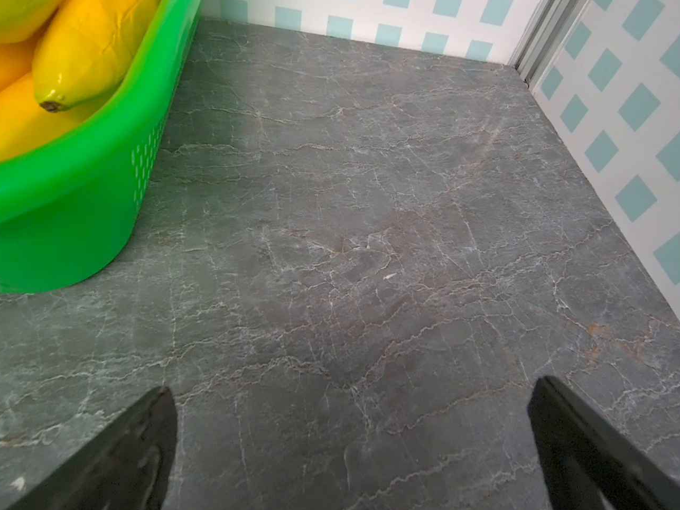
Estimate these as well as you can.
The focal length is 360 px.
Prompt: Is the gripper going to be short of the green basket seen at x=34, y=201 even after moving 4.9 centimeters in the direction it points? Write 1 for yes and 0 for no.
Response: 0

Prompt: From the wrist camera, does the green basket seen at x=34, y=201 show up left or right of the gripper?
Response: left

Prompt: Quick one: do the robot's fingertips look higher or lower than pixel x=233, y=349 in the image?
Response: lower

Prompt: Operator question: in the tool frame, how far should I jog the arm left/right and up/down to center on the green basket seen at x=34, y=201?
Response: left 9.1 centimeters and up 4.5 centimeters

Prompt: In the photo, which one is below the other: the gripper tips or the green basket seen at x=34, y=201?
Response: the gripper tips

